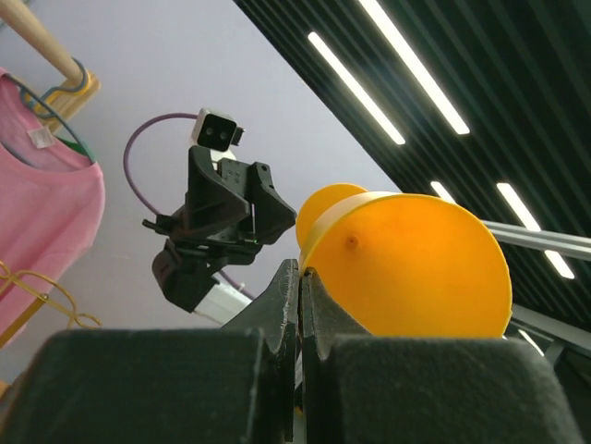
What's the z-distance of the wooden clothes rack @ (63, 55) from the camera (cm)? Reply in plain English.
The depth is 51.0 centimetres.
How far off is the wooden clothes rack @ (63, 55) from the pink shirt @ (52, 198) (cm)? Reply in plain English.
About 22.3 centimetres.
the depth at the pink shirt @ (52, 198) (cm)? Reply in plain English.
It's about 58.4 centimetres away.
